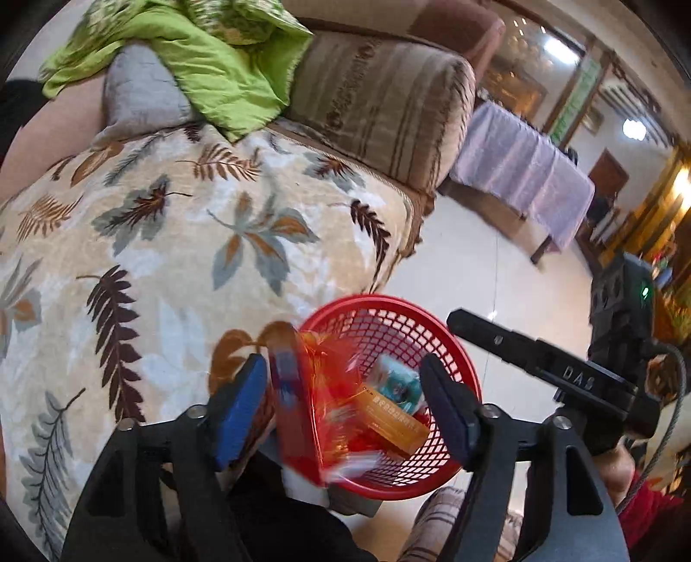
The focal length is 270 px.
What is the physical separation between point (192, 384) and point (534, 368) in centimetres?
23.9

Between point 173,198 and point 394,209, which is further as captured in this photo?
point 394,209

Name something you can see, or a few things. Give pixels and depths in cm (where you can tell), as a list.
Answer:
- orange box [393,420]: 26.7 cm
- leaf-patterned blanket [172,237]: 25.9 cm
- teal-and-white packet [397,379]: 30.8 cm
- red mesh basket [432,333]

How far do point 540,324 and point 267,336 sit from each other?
1469mm

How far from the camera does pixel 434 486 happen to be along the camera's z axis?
0.172m

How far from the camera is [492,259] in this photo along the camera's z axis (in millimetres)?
1374

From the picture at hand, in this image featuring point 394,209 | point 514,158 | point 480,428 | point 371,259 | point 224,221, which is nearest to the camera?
point 480,428

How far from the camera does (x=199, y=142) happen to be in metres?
0.422

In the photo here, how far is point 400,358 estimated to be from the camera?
0.333 m

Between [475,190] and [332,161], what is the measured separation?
208.5 cm

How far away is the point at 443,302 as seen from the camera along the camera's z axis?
1.010 m

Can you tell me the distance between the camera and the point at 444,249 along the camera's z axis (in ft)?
4.099

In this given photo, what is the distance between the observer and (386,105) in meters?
0.463

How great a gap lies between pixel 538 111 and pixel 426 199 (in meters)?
4.054

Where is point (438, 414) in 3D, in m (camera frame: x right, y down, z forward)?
(0.036, 0.048, 0.089)

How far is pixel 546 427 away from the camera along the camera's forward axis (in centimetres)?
6.2

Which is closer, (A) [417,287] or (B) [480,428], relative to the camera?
(B) [480,428]

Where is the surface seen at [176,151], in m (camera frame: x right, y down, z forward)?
(-0.323, -0.262, 0.386)
